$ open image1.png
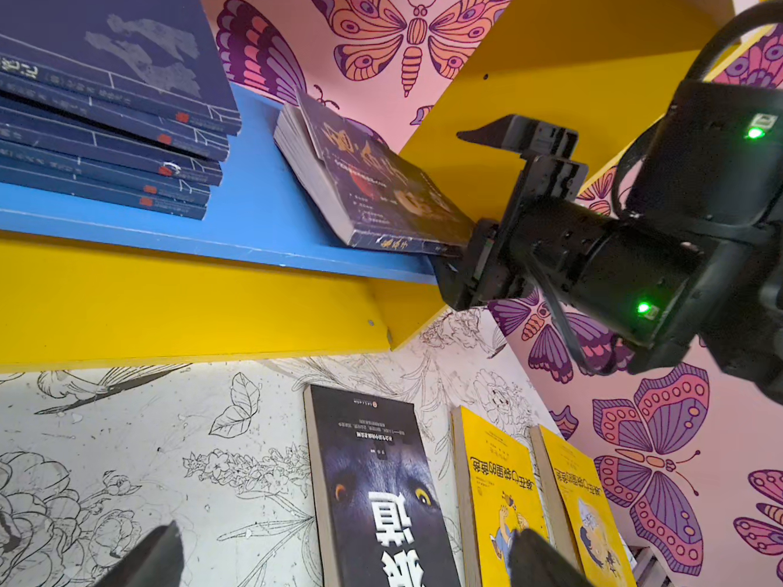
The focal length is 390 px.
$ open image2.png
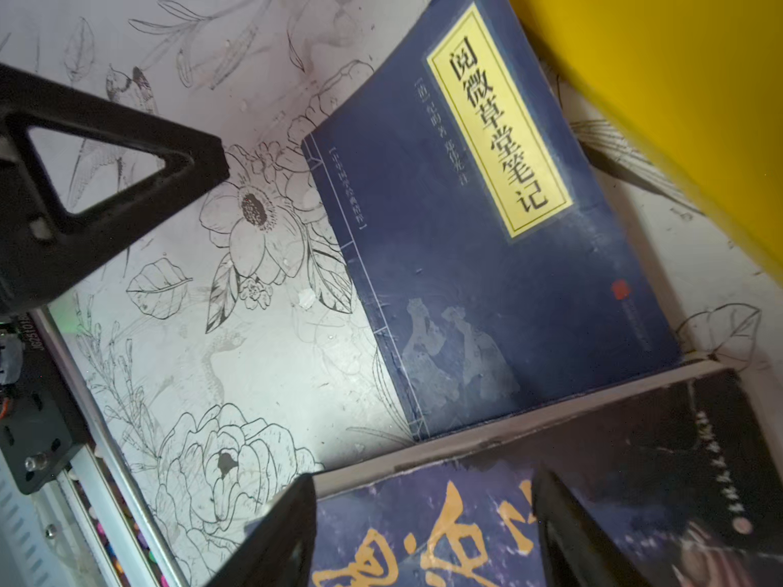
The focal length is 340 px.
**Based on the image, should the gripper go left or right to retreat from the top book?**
left

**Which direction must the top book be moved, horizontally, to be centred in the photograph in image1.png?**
right

